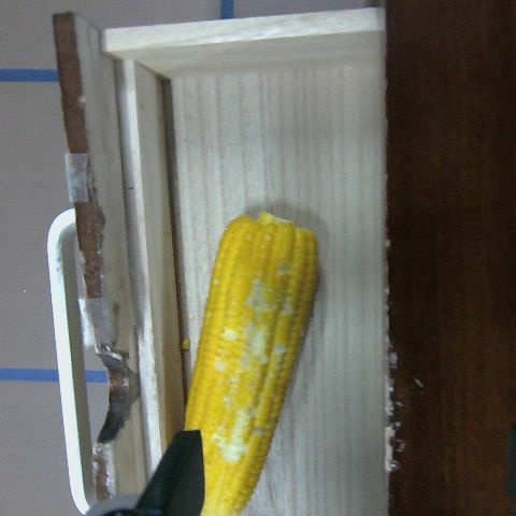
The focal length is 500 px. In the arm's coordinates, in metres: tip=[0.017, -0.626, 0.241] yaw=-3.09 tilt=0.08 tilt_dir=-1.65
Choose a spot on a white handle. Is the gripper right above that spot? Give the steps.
White handle: pixel (62, 231)
Going straight down, the gripper lands at: (333, 352)
Gap right in the picture: about -0.136 m
Gap up in the picture: about 0.071 m
Picture right, in the arm's axes = (cos(yaw), sin(yaw)) = (cos(-3.09), sin(-3.09)) = (-0.999, -0.052)
Picture up, in the arm's axes = (-sin(yaw), cos(yaw)) = (0.052, -0.999)
Move = gap right * picture right + gap up * picture up = -0.136 * (-0.999, -0.052) + 0.071 * (0.052, -0.999) = (0.140, -0.064) m
Goal = tip + move = (0.017, -0.626) + (0.140, -0.064) = (0.157, -0.690) m
Distance to move = sqrt(0.140^2 + (-0.064)^2) = 0.154 m
Lined up (within 0.02 m)? 0.154 >= 0.02, so no
